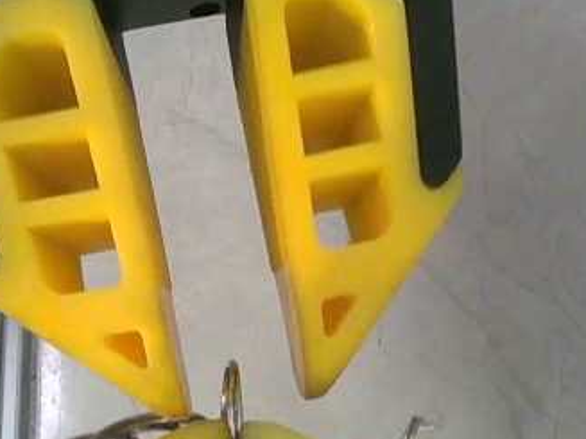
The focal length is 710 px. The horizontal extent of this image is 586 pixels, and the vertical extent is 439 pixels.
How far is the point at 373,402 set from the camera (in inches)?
11.92

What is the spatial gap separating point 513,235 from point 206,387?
0.520 feet

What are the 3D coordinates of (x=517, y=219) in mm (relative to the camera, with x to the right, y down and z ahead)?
(105, 0, 345)

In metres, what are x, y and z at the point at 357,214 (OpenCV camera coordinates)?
(0.009, -0.001, 0.108)

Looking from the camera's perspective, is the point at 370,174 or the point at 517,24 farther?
the point at 517,24

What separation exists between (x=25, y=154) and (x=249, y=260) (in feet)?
0.814

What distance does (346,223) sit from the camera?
0.369ft

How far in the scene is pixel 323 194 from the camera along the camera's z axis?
10.1cm

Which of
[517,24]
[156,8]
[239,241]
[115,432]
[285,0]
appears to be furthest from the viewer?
[517,24]

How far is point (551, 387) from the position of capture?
11.99 inches

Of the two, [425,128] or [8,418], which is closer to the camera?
[425,128]

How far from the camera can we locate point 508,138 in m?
0.369

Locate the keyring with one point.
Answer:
(230, 393)

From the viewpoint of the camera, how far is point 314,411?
0.301m

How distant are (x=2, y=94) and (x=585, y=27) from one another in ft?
1.265

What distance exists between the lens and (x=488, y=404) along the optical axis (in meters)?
0.302

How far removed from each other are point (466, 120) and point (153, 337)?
30.7cm

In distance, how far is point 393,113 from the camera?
0.314 ft
